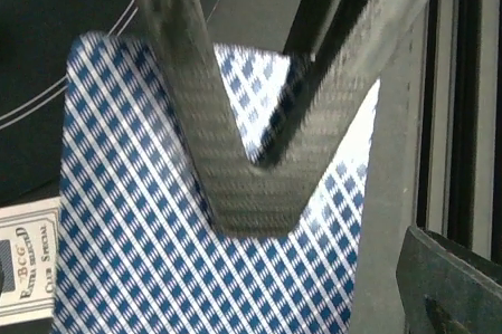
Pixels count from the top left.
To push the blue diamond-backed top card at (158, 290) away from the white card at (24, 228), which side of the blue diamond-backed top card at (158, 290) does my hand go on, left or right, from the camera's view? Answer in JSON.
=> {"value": "left"}
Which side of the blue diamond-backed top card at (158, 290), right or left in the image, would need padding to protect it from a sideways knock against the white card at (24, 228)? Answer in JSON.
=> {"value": "left"}
